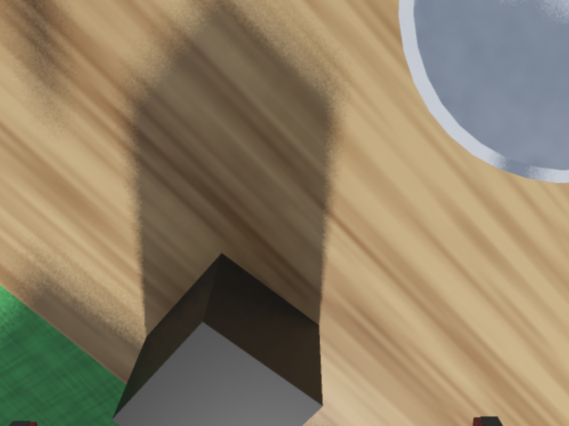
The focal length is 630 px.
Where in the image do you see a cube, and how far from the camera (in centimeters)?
[226,358], 14.4 centimeters

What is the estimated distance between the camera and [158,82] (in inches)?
6.16

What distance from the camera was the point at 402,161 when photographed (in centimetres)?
16.2

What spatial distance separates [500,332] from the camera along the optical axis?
7.11 inches

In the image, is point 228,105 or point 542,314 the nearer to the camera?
point 228,105

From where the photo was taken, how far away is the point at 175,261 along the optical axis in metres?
0.175

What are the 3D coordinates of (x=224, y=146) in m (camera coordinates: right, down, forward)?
(-0.015, -0.017, 0.162)

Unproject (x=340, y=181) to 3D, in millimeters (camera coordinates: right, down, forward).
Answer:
(15, -8, 165)

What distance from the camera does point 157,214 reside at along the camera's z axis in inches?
6.68

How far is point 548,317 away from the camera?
0.178 m

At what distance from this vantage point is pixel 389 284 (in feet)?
0.576

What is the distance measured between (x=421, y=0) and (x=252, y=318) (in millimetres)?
84

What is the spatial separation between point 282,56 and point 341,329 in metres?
0.079

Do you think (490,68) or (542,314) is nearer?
(490,68)

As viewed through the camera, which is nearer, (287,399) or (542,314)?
(287,399)

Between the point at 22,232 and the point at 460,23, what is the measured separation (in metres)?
0.125

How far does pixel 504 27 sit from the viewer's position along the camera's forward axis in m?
0.145
